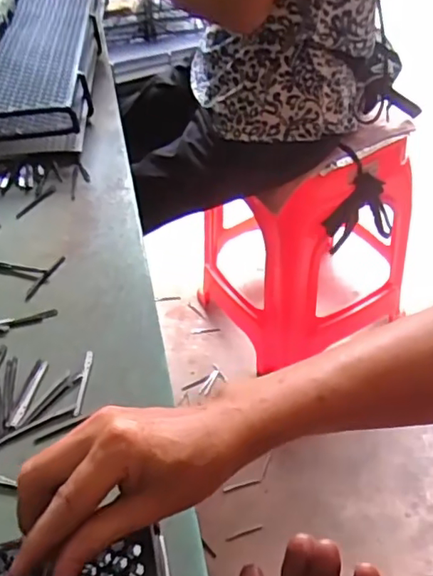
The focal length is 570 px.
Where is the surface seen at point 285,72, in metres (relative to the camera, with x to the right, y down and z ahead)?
(0.100, -0.308, 0.830)

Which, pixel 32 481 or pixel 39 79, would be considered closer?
pixel 32 481

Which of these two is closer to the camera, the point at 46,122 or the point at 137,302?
the point at 137,302

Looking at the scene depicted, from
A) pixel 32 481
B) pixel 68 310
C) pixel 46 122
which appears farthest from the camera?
pixel 46 122

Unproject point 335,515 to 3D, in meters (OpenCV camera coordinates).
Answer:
(0.213, 0.411, 0.986)

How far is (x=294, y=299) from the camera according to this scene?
1138 millimetres

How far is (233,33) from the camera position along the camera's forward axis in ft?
2.834

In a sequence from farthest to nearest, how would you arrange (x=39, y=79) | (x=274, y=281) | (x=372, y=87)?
(x=274, y=281), (x=372, y=87), (x=39, y=79)

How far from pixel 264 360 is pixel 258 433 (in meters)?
0.920

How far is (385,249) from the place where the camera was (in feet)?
4.232

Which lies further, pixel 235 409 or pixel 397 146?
pixel 397 146

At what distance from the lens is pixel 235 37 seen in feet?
2.842

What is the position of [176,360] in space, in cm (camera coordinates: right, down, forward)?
(-8.9, 16.6, 127.9)

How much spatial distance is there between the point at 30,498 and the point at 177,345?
3.470 feet

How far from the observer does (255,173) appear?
2.982 feet

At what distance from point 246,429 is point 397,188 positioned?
0.882 m

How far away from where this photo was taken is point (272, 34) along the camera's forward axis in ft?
2.692

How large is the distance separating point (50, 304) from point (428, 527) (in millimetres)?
793

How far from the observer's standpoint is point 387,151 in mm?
1013

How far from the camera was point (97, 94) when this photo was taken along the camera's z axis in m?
0.908

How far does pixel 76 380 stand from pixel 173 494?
22.7 centimetres

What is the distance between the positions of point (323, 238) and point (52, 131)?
1.737 ft

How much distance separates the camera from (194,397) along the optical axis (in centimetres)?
122.0
